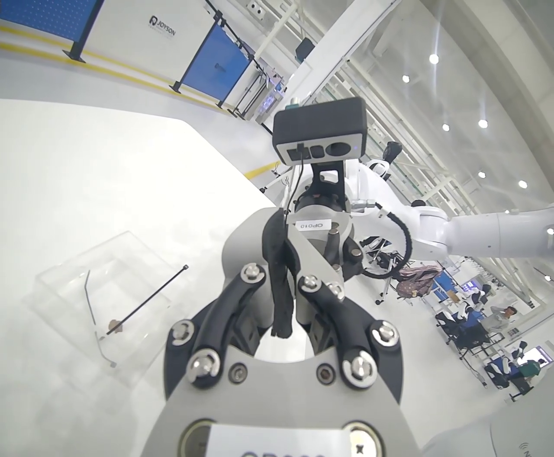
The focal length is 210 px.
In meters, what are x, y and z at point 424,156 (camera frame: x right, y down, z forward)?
(3.290, -1.658, 4.657)

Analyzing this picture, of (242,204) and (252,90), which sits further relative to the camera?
(252,90)

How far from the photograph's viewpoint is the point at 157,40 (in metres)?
2.011

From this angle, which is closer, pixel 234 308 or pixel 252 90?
pixel 234 308

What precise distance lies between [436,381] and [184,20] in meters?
5.089

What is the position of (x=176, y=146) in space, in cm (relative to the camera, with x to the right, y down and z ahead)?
(-26.0, -20.3, 50.1)

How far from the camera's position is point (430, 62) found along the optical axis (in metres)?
3.384

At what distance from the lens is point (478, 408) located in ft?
8.161

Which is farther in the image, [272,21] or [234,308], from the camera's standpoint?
[272,21]

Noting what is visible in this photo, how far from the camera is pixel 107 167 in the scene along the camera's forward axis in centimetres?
30.7

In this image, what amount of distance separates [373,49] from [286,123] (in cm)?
523.4

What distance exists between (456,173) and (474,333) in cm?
341.9

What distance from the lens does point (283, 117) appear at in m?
0.151

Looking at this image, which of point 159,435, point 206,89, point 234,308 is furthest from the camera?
point 206,89

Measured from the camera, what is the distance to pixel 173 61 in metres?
2.357

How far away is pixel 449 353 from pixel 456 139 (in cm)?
421.1

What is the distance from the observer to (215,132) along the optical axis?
108.82 inches

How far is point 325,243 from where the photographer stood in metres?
0.172

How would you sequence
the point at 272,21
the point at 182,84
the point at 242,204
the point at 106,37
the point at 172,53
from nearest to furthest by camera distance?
the point at 242,204
the point at 106,37
the point at 172,53
the point at 182,84
the point at 272,21

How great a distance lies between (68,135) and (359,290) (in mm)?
2902

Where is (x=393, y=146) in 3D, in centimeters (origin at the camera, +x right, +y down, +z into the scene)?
(127.0, -92.4, 231.4)

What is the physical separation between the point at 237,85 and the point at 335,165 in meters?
4.326

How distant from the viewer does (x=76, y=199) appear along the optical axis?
0.788 ft
